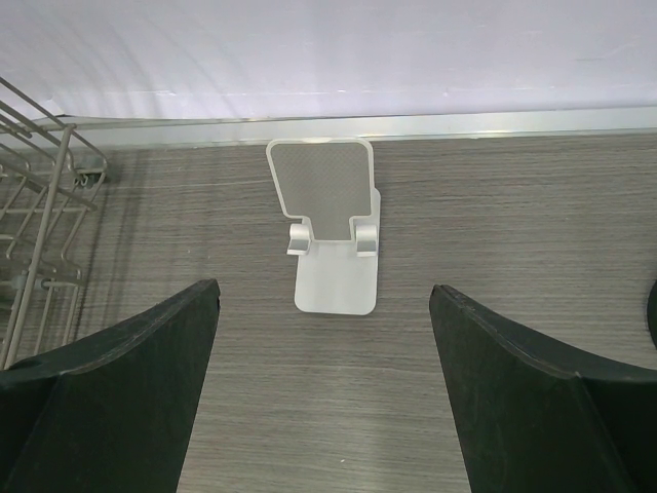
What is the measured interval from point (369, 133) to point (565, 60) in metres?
0.17

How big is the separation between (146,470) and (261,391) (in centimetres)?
23.1

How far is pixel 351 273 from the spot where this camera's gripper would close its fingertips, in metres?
0.18

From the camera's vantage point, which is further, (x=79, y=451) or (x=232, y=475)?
(x=232, y=475)

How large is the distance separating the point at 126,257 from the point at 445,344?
328 mm

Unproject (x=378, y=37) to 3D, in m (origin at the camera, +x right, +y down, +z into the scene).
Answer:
(0.039, -0.170, 0.325)

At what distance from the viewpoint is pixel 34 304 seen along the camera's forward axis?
0.37 meters

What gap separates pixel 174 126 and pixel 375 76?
220 mm

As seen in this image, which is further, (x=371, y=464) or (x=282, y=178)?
(x=371, y=464)

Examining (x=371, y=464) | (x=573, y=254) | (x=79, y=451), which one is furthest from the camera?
(x=573, y=254)

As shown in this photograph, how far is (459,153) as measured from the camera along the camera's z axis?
0.35m

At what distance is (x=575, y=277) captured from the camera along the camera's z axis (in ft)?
1.00

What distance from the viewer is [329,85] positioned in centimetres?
37.8

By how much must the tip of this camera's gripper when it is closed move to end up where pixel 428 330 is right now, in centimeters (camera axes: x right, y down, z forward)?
(7.9, 4.7, 16.1)

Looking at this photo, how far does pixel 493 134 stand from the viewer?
370 millimetres

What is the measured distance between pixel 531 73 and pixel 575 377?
35.0 cm

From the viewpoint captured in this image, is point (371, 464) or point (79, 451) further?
point (371, 464)

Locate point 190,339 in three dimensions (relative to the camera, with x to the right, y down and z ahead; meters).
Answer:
(-0.042, 0.028, 0.122)

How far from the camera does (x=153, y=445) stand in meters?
0.10

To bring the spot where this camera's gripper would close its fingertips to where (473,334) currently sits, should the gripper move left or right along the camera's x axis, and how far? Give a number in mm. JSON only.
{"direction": "right", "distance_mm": 41}

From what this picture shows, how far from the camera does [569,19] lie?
293 millimetres

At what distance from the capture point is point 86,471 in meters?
0.07

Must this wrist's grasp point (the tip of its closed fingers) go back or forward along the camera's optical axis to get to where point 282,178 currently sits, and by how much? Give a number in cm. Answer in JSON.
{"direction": "forward", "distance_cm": 11.0}

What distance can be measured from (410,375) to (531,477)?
0.23 meters

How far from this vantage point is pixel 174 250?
14.35 inches

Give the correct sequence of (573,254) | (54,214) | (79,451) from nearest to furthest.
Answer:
(79,451) → (573,254) → (54,214)

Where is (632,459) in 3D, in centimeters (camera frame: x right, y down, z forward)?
(4.2, 3.0, 5.6)
